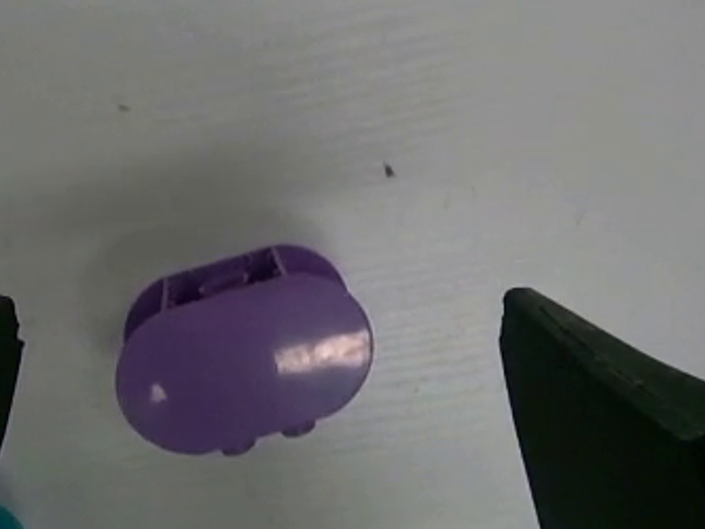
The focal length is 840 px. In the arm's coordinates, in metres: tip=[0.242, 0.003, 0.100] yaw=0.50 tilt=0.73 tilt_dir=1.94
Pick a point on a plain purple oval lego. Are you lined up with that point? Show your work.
Plain purple oval lego: pixel (244, 365)
Spot straight below the gripper: (236, 228)
Gap right in the image ≈ 0.000 m
Gap up in the image ≈ -0.025 m
Image right, in the arm's axes = (cos(yaw), sin(yaw)) = (cos(0.50), sin(0.50)) = (0.878, 0.479)
Image up, in the arm's axes = (-sin(yaw), cos(yaw)) = (-0.479, 0.878)
Move = gap right × image right + gap up × image up = 0.000 × (0.878, 0.479) + (-0.025) × (-0.479, 0.878) = (0.012, -0.022) m
Goal = tip + move = (0.242, 0.003) + (0.012, -0.022) = (0.254, -0.019) m
Length of the move = √(0.012² + (-0.022)²) = 0.025 m
Lined up (within 0.02 m)? 0.025 ≥ 0.02, so no
